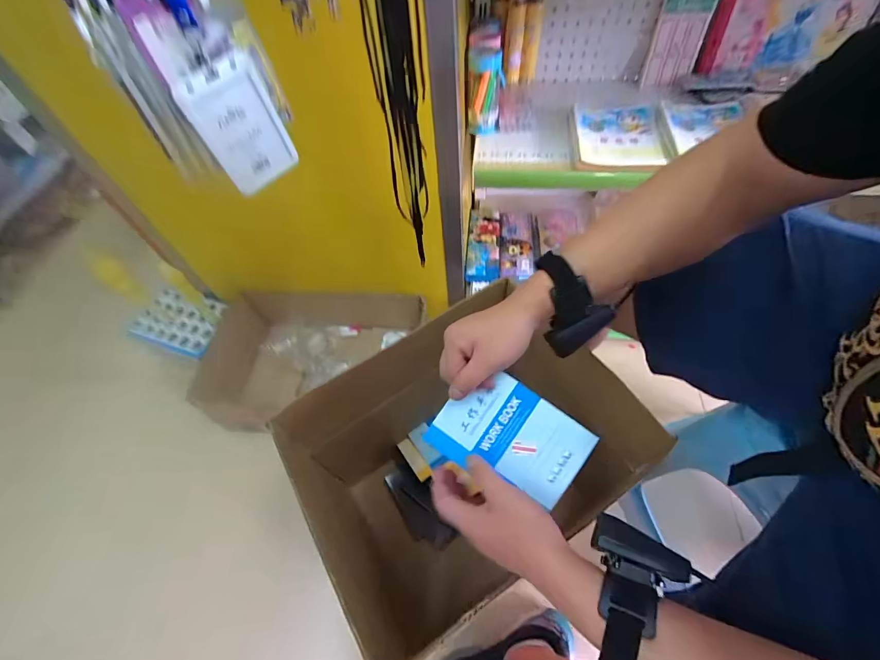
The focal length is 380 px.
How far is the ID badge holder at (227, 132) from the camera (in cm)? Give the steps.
Endpoints: (205, 66), (276, 180)
Actual size: about 15.0 cm
Size in pixels = sqrt((276 - 205)^2 + (180 - 66)^2) = 134 px
Distance from the camera = focal length * actual size / size in pixels = 380 * 15.0 / 134 = 42.5 cm
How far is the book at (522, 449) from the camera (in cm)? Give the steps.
Endpoints: (447, 401), (569, 486)
Actual size: about 14.8 cm
Size in pixels = sqrt((569 - 447)^2 + (486 - 401)^2) = 149 px
Distance from the camera = focal length * actual size / size in pixels = 380 * 14.8 / 149 = 37.7 cm
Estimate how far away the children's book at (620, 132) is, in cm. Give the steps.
Endpoints: (574, 137), (662, 137)
Actual size: about 15.8 cm
Size in pixels = 662 - 574 = 88 px
Distance from the camera = focal length * actual size / size in pixels = 380 * 15.8 / 88 = 68.2 cm
